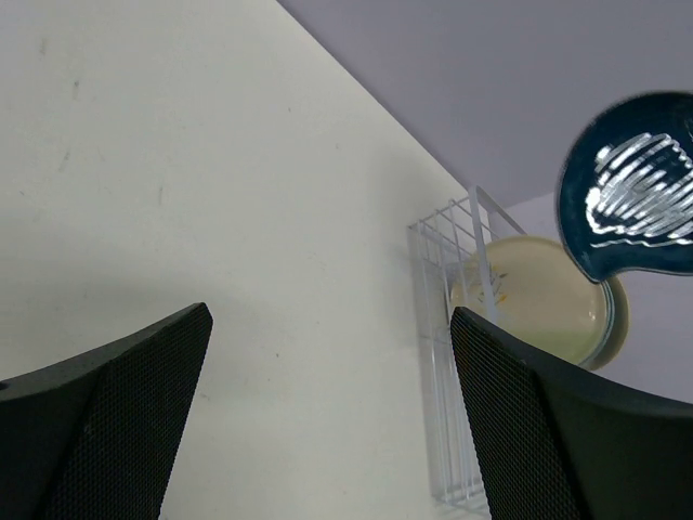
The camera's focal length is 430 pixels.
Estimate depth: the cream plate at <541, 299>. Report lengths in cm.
That's 61.5 cm.
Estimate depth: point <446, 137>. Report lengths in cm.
That's 74.7 cm.
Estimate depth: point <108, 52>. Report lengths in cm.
That's 30.7 cm.
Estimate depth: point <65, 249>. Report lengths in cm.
That's 25.3 cm.
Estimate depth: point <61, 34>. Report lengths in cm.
That's 28.4 cm.
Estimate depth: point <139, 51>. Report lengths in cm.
That's 32.8 cm.
